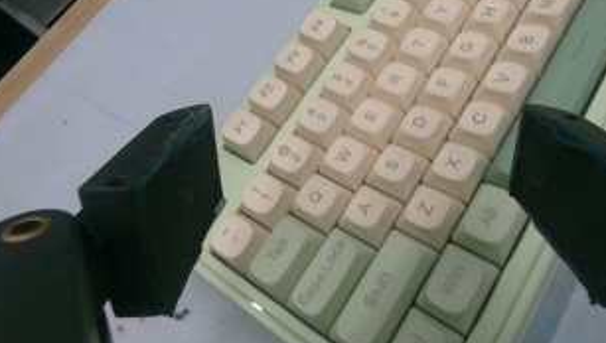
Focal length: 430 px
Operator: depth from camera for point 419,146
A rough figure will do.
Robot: approximately 15cm
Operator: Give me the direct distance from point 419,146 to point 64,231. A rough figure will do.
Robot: approximately 11cm
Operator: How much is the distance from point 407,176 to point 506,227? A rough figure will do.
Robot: approximately 4cm
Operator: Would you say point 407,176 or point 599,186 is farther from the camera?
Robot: point 407,176
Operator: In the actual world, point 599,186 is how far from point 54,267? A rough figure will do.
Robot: approximately 9cm
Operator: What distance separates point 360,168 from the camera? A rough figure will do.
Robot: approximately 16cm
